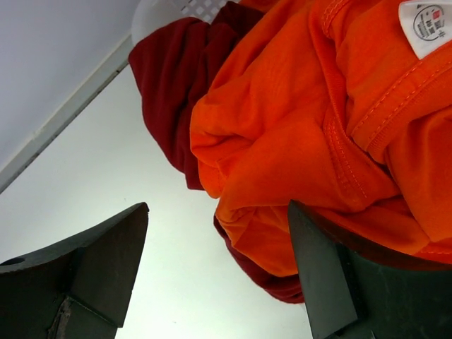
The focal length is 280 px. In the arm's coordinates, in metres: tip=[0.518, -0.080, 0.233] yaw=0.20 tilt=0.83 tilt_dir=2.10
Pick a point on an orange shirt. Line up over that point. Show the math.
Orange shirt: at (296, 127)
Where the gripper would land: (230, 199)
Offset right in the image: about 0.037 m
Offset up in the image: about 0.043 m
Image right, in the arm's axes = (cos(yaw), sin(yaw)) = (cos(0.20), sin(0.20)) = (0.980, 0.199)
Image up, in the arm's axes = (-sin(yaw), cos(yaw)) = (-0.199, 0.980)
Move = offset right * image right + offset up * image up = 0.037 * (0.980, 0.199) + 0.043 * (-0.199, 0.980) = (0.028, 0.050) m
Target = tip + move = (0.518, -0.080) + (0.028, 0.050) = (0.546, -0.030) m
Length of the move = sqrt(0.028^2 + 0.050^2) = 0.057 m
Already lined up (within 0.02 m)? 0.057 >= 0.02, so no
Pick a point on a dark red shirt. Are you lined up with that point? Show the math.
Dark red shirt: at (169, 78)
Where the gripper would land: (230, 199)
Offset right in the image: about -0.061 m
Offset up in the image: about 0.085 m
Image right, in the arm's axes = (cos(yaw), sin(yaw)) = (cos(0.20), sin(0.20)) = (0.980, 0.199)
Image up, in the arm's axes = (-sin(yaw), cos(yaw)) = (-0.199, 0.980)
Move = offset right * image right + offset up * image up = -0.061 * (0.980, 0.199) + 0.085 * (-0.199, 0.980) = (-0.077, 0.071) m
Target = tip + move = (0.518, -0.080) + (-0.077, 0.071) = (0.441, -0.009) m
Length of the move = sqrt((-0.077)^2 + 0.071^2) = 0.105 m
Lined up (within 0.02 m)? 0.105 >= 0.02, so no
